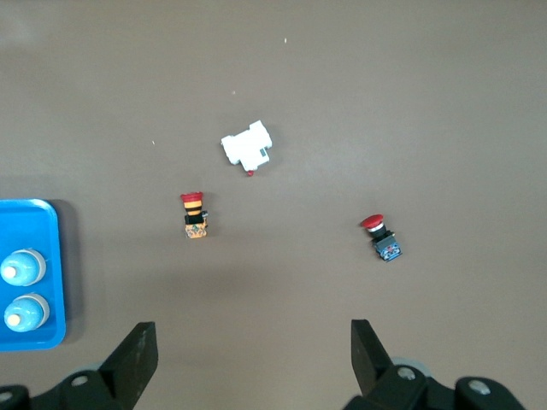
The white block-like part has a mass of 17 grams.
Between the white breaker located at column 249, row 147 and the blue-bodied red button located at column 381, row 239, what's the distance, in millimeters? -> 276 mm
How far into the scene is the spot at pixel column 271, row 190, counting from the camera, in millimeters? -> 585 mm
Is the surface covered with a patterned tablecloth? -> No, it's plain.
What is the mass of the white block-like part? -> 17 grams
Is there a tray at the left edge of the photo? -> Yes, a tray is partly visible at the left edge.
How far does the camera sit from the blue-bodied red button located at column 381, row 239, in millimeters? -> 570 mm
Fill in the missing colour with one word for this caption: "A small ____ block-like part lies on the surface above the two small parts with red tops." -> White
